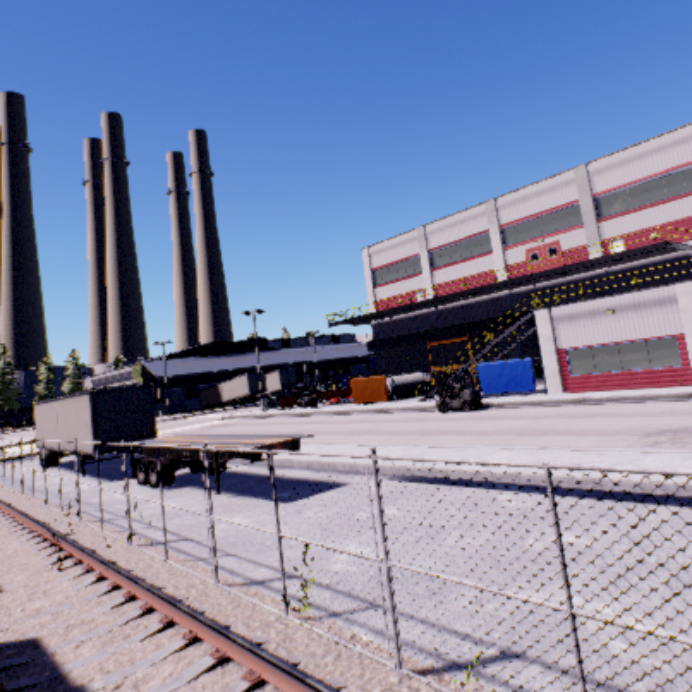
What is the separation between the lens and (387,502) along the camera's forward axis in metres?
14.1

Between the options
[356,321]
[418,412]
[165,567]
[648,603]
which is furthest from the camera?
[356,321]

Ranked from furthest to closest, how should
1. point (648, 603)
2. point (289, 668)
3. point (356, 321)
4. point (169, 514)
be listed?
point (356, 321), point (169, 514), point (648, 603), point (289, 668)

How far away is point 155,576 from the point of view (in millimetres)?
9828

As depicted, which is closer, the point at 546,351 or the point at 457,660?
the point at 457,660

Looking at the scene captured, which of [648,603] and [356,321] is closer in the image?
[648,603]

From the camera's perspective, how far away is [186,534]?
1286 centimetres

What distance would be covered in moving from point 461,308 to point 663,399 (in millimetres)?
24120

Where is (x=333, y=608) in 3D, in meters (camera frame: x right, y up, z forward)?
(-0.10, -3.38, 7.58)

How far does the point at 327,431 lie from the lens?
30.9m

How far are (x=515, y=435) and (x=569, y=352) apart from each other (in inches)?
494

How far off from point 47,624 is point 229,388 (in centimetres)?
7253

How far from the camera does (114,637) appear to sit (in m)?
7.69

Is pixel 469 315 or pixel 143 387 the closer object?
pixel 143 387

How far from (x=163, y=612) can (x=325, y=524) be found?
17.5 feet

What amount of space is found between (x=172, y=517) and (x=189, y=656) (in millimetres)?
8851

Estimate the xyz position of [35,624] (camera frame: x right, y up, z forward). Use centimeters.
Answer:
(-430, -385, 861)

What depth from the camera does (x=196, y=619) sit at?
7274 mm

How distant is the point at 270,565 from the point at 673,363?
23.9 m

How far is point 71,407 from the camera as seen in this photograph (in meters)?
28.7

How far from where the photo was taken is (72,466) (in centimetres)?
3445

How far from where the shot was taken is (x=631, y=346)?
27.5 meters

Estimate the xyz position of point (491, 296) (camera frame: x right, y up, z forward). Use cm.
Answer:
(1204, 415, 4362)
